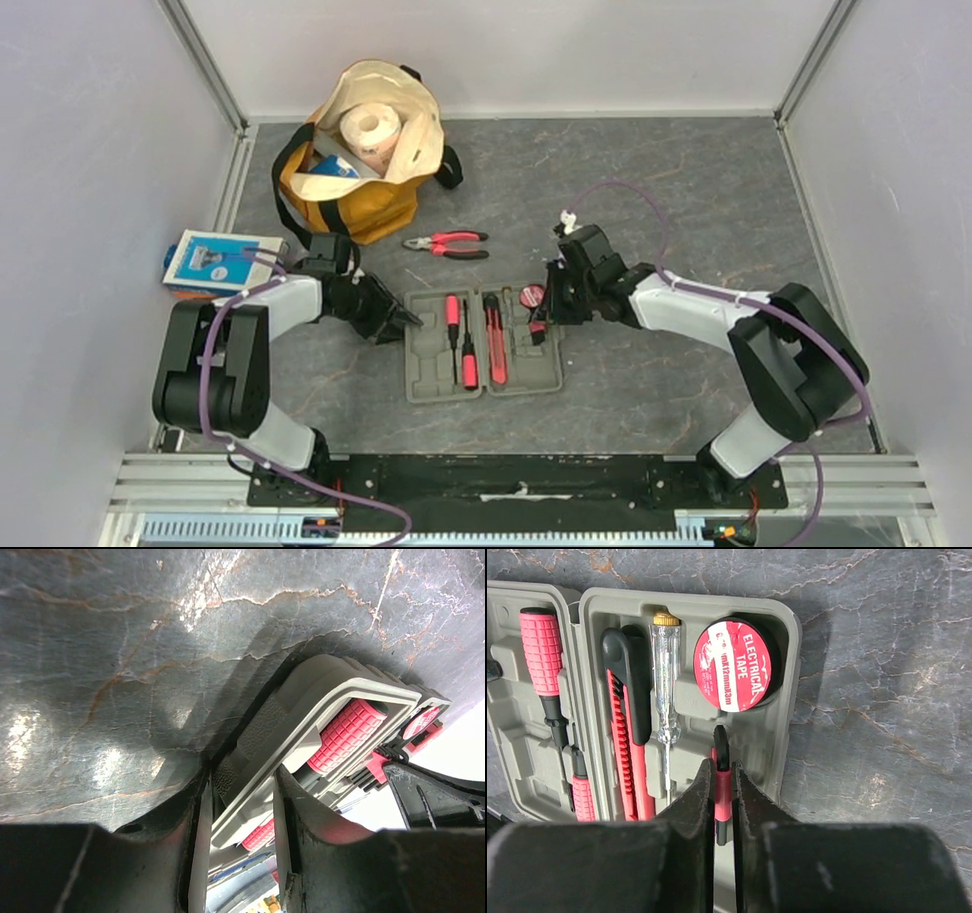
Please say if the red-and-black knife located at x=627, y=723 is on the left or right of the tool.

Left.

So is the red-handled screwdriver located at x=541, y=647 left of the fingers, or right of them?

Left.

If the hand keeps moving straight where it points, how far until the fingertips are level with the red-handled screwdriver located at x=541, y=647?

Roughly 77 mm.

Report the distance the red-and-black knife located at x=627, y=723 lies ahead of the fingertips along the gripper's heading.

Roughly 36 mm.

